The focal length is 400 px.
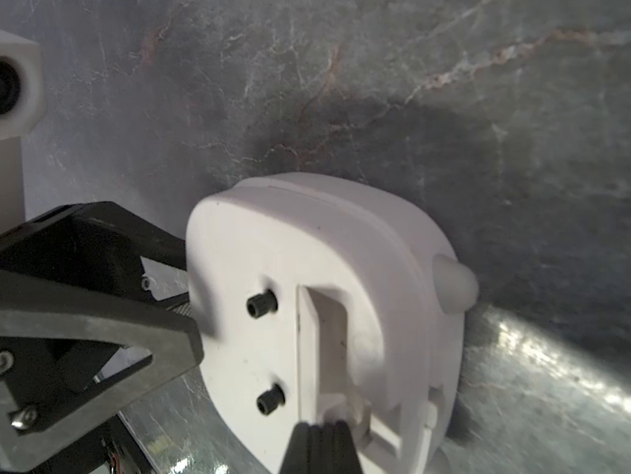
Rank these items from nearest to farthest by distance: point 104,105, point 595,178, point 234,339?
point 595,178 → point 234,339 → point 104,105

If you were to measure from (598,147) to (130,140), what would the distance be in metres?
0.24

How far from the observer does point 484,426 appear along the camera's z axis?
12.3cm

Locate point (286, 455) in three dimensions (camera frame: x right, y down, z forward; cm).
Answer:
(-0.6, 4.1, 8.3)

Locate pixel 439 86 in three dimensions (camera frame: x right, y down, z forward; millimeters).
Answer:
(33, -37, 105)

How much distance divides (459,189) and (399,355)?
1.74 inches

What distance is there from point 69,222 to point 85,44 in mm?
146

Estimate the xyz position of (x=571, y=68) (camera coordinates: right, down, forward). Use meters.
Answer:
(0.055, -0.034, 0.085)

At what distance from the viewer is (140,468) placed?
403 mm

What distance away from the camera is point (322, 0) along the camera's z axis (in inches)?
4.86

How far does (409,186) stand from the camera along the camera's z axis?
0.12 m

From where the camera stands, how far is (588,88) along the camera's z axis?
0.08 meters

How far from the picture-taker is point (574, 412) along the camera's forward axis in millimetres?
104

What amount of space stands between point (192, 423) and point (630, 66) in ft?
0.98

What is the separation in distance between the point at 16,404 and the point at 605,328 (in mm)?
168

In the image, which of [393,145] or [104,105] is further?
[104,105]

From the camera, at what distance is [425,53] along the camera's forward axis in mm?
105

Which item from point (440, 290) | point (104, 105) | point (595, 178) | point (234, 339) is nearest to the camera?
point (595, 178)

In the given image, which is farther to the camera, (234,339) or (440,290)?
(234,339)

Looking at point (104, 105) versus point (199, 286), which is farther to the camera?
point (104, 105)

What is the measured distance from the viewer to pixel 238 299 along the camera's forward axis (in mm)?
128

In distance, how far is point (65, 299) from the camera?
127 millimetres
